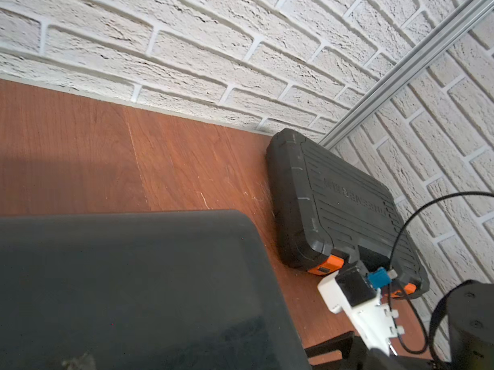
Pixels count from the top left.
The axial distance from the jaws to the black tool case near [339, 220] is 354 mm.
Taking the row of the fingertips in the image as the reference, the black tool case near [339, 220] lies above it.
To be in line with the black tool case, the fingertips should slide 189 mm to the right.
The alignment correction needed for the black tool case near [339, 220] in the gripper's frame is 189 mm to the right and 151 mm down.
